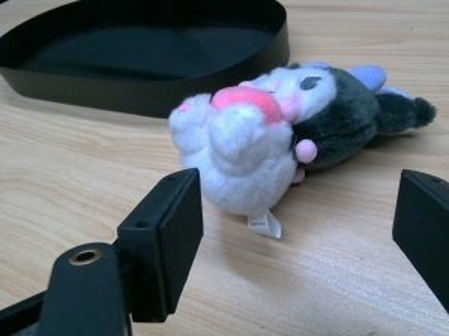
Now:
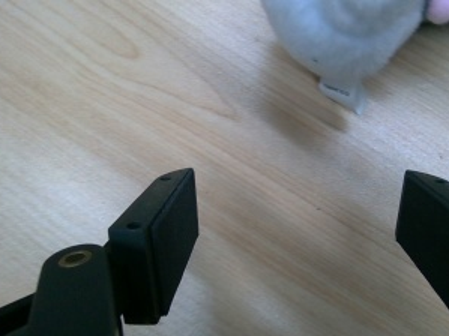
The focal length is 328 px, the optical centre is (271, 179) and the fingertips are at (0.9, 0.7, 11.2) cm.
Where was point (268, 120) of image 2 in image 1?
[212, 262]
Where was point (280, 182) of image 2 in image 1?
[225, 310]
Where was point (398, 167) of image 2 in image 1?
[327, 275]
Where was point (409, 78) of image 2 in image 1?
[319, 208]
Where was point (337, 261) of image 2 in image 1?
out of view
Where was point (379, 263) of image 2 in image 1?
out of view
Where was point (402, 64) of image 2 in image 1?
[311, 200]
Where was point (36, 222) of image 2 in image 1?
out of view
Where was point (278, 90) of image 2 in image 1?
[219, 238]
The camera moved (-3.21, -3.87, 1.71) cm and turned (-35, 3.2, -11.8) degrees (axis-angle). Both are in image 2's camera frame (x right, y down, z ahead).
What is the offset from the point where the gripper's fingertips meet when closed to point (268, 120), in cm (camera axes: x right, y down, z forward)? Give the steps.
Match in image 1: (212, 262)
Lens distortion: small
With the camera's turn undone = (212, 262) rotated by (35, -3.2, 11.8) degrees = (194, 38)
Shift in y = 38 - 120 = -82 px
Pixels from centre = 38 - 179 = -141 px
Depth = (focal length × move down - pixels from centre × move ahead) / shift = (328 × (-3.87) - (-141) × 1.71) / (-82) = (-1269.36 - (-241.11)) / (-82) = -1028.25 / (-82) = 12.5 cm
Right of the camera = (x - centre x) × depth / focal length = (268 - 271) × 12.5 / 328 = -0.1 cm
Down from the camera = (y - centre y) × depth / focal length = (120 - 179) × 12.5 / 328 = -2.2 cm
Offset = (right, down, depth) - fingertips = (-0.1, -2.2, 12.5) - (0.9, 0.7, 11.2) = (-1.0, -2.9, 1.3) cm
Between the fingers? no
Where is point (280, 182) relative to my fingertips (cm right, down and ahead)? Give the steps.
Match in image 1: (225, 310)
Lens distortion: small
With the camera's turn undone = (225, 310) rotated by (35, -3.2, 11.8) degrees = (203, 90)
Shift in y = 90 - 182 = -92 px
Pixels from centre = 90 - 179 = -89 px
Depth = (focal length × move down - pixels from centre × move ahead) / shift = (328 × (-3.87) - (-89) × 1.71) / (-92) = (-1269.36 - (-152.19)) / (-92) = -1117.17 / (-92) = 12.1 cm
Right of the camera = (x - centre x) × depth / focal length = (280 - 271) × 12.1 / 328 = 0.3 cm
Down from the camera = (y - centre y) × depth / focal length = (182 - 179) × 12.1 / 328 = 0.1 cm
Offset = (right, down, depth) - fingertips = (0.3, 0.1, 12.1) - (0.9, 0.7, 11.2) = (-0.6, -0.6, 0.9) cm
Between the fingers? maybe
